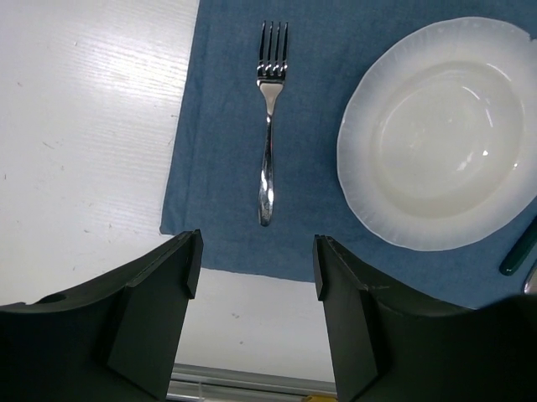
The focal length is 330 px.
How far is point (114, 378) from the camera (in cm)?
7.6
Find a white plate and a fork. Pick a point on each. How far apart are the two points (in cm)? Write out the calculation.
White plate: pixel (437, 140), depth ≈ 32.4 cm
Fork: pixel (271, 67), depth ≈ 29.7 cm
Gap across the image ≈ 17.5 cm
Depth gap = 32.4 − 29.7 = 2.7 cm
Straight-line distance = √(gap across the image² + depth gap²) = √(17.5² + 2.7²) = 17.7 cm
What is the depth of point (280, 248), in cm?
35.7
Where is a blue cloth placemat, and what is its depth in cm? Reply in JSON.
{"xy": [338, 38], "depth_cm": 29.3}
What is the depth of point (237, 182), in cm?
33.0
